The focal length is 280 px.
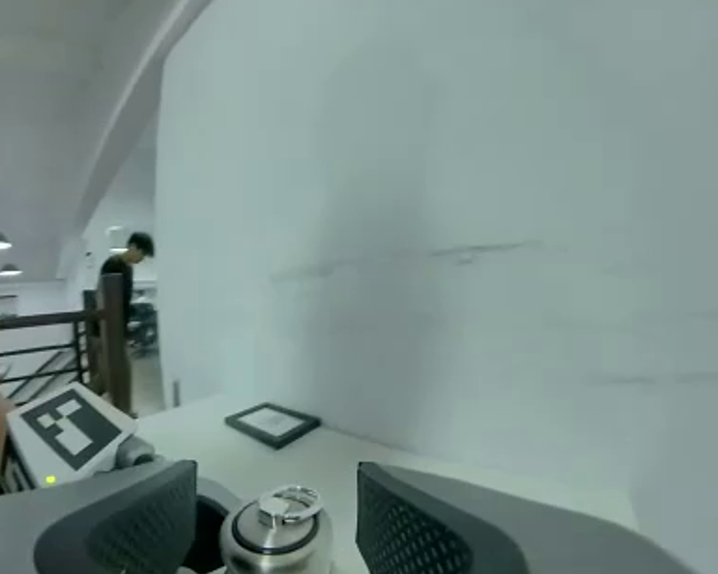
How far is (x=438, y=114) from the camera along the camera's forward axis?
0.393 metres

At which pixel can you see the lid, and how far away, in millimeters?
(277, 548), 97 millimeters

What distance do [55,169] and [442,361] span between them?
129.13 inches

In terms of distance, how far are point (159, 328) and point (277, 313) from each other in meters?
0.625

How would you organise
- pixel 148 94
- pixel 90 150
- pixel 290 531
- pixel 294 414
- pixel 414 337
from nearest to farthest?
pixel 290 531, pixel 414 337, pixel 294 414, pixel 148 94, pixel 90 150

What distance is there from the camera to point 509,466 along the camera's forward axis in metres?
0.329

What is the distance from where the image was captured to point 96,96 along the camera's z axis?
1162 mm

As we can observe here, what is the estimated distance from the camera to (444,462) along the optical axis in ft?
1.212

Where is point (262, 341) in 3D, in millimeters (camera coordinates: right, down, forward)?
(-198, 112, 556)

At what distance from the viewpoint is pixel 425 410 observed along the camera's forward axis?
1.280 ft

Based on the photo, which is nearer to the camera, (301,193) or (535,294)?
(535,294)

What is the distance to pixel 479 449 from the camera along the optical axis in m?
0.350

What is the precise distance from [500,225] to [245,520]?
39.3cm

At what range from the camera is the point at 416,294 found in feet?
1.336

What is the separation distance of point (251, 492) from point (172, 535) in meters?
0.293

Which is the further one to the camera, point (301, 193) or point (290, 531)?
point (301, 193)

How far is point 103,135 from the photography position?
1.349 m

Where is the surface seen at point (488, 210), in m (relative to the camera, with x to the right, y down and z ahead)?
(0.166, -0.097, 0.364)
